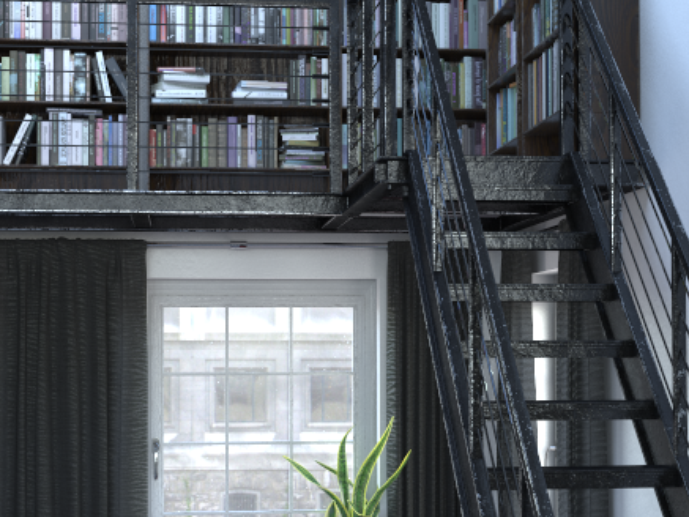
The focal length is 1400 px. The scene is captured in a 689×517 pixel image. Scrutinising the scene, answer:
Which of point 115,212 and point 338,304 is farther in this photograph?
point 338,304

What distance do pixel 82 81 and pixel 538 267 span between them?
89.3 inches

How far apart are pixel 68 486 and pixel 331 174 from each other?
1972mm

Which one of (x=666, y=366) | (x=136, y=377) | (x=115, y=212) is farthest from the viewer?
(x=136, y=377)

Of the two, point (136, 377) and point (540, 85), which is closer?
point (540, 85)

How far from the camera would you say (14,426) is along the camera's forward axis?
6.54 m

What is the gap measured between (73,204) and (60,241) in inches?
32.7

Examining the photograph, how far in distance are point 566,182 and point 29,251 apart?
2864mm

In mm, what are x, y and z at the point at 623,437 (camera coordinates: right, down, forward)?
(1032, 662, 5141)

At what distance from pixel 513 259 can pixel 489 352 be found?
2.40 meters

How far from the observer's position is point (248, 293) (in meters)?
6.92

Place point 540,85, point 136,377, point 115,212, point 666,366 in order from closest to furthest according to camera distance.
point 666,366 → point 540,85 → point 115,212 → point 136,377

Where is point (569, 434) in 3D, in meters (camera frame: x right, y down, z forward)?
(0.87, 0.68, 5.40)

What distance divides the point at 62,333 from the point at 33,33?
1.39 metres

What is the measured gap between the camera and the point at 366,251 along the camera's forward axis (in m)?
6.87

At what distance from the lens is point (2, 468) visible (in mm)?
6511

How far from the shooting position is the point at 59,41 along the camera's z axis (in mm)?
6488

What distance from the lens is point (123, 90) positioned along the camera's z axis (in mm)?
6519

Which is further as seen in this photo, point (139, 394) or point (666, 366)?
point (139, 394)

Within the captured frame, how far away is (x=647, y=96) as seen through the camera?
492 centimetres

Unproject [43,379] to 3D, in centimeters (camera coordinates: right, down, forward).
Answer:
(-141, 57, 653)

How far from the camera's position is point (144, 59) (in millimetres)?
6809

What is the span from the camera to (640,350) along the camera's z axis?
4.06m
